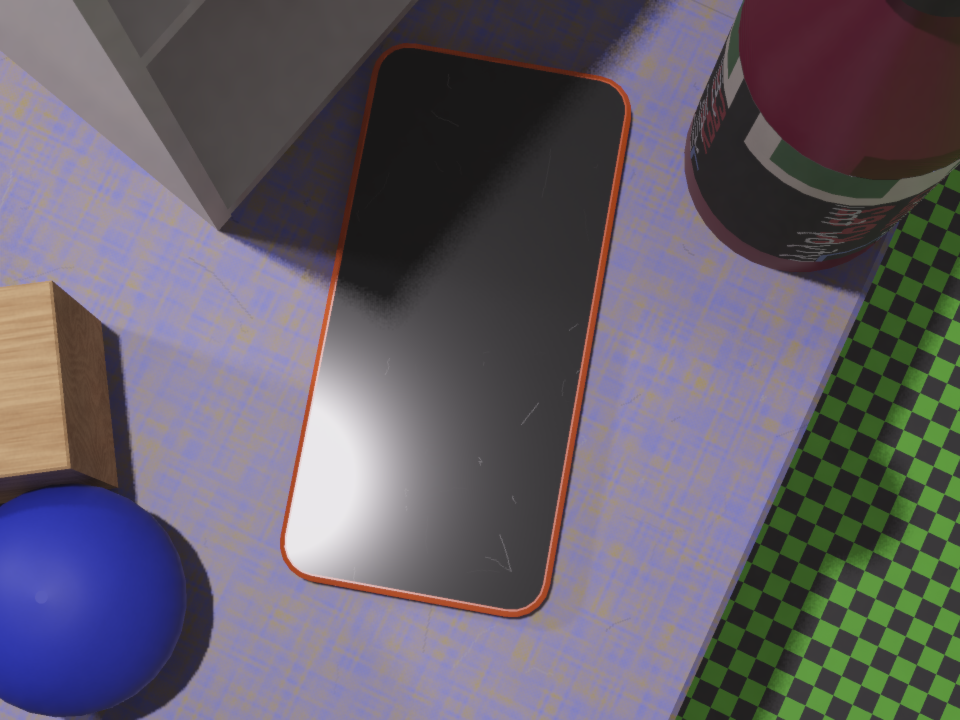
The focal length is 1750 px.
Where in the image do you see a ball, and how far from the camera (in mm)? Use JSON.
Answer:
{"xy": [84, 599], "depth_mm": 434}

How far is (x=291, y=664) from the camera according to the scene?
49.0 centimetres

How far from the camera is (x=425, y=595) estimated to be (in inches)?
19.12

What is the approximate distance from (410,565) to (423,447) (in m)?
0.033

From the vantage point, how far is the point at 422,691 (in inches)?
19.27

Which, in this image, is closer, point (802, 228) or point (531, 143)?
point (802, 228)

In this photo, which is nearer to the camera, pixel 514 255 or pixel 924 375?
pixel 514 255

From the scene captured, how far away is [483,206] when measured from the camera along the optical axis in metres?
0.502

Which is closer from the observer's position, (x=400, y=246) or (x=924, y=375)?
(x=400, y=246)

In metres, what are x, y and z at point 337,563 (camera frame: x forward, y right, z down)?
(0.487, -0.040, 0.057)

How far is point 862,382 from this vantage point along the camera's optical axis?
1.301 m

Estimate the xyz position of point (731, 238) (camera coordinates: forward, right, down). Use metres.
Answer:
(0.500, 0.072, -0.035)

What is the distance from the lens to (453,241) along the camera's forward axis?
1.643ft

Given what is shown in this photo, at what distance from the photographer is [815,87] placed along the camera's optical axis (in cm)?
38.1

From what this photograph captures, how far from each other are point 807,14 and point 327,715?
0.773 ft

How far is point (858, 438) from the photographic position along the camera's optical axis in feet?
4.246

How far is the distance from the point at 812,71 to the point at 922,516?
95.8cm

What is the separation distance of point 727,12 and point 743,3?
0.112m
